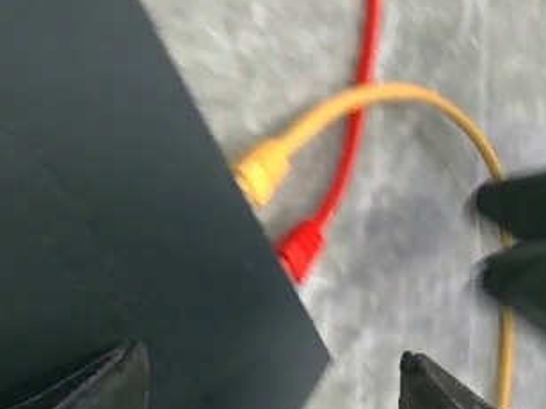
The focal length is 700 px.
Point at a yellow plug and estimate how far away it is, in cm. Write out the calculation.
Pixel: (260, 171)
Opposite edges: (248, 153), (279, 184)
Span in pixels = sqrt((279 - 248)**2 + (184 - 153)**2) = 44 px
Real span ~ 1.3 cm
Depth = focal length * real span / span in pixels = 700 * 1.3 / 44 = 20.7 cm
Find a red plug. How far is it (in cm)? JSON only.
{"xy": [301, 246], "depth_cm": 22.0}
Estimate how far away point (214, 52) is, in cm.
21.3
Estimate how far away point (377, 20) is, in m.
0.283
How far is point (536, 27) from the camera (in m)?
0.450
